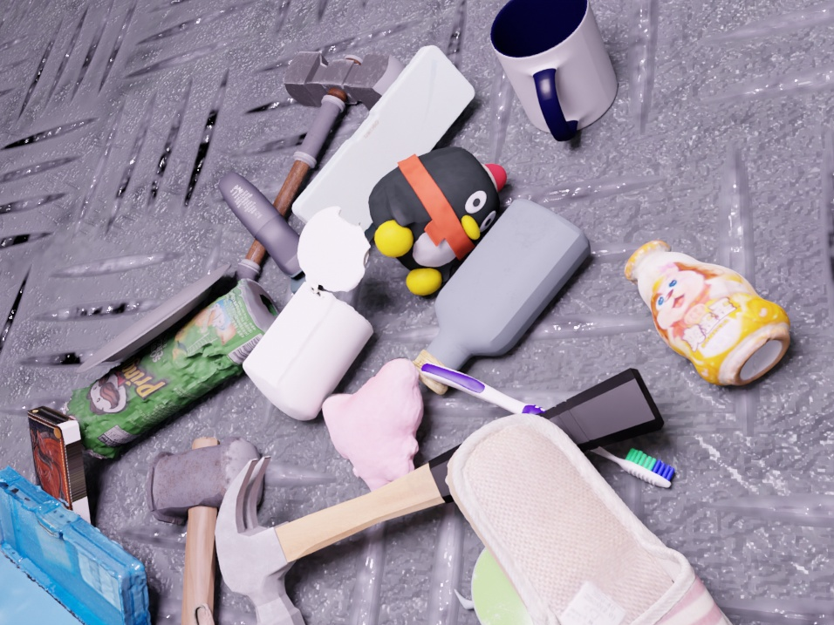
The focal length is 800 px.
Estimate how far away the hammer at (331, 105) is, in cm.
81.5
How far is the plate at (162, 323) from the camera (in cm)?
77.4
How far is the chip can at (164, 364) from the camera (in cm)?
75.5
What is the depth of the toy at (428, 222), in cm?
66.3
